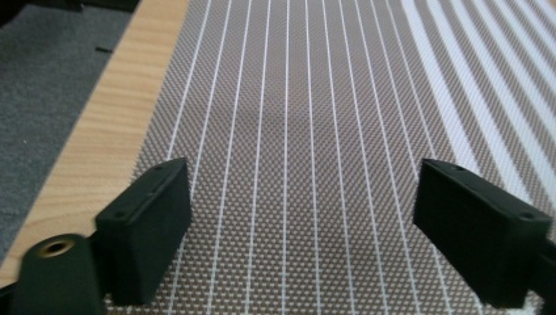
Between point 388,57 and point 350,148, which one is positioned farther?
point 388,57

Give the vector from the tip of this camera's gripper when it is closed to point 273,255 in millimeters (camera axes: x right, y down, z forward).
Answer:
(-11, 30, -5)

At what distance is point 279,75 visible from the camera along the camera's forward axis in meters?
0.160

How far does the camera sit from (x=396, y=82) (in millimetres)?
174

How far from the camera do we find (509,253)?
62 millimetres

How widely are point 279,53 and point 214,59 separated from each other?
0.039 meters

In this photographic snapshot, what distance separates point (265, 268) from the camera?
0.106 metres

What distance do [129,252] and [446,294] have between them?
0.378 ft

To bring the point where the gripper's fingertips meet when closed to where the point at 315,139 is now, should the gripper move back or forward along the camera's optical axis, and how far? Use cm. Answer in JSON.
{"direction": "forward", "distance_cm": 2.7}

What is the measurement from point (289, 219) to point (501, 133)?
141 mm

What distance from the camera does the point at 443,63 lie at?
19.3 centimetres

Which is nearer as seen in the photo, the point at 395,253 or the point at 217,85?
the point at 395,253

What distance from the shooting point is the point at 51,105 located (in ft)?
2.840

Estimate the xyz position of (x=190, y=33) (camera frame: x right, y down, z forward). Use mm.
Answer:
(-52, -73, 167)

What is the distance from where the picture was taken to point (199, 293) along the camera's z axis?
0.322 ft

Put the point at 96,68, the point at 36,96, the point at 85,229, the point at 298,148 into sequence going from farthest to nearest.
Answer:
the point at 96,68 > the point at 36,96 > the point at 298,148 > the point at 85,229

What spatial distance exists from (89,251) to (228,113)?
0.308ft

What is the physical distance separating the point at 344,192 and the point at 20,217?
0.882m

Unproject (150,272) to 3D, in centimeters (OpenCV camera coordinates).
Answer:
(-3.0, 2.7, 6.7)

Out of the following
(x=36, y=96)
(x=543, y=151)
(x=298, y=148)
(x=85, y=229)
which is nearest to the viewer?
(x=85, y=229)

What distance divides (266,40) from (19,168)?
90.4cm

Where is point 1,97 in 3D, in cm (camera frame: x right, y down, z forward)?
(-83.5, -18.1, 85.6)

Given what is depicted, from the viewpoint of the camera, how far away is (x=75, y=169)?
0.376 ft

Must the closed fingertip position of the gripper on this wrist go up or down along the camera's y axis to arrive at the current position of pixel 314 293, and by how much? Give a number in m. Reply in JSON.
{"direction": "down", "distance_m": 0.042}

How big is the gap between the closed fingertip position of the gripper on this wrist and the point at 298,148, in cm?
2.5

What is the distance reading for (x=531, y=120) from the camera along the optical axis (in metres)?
0.177

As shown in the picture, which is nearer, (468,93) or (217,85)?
(217,85)
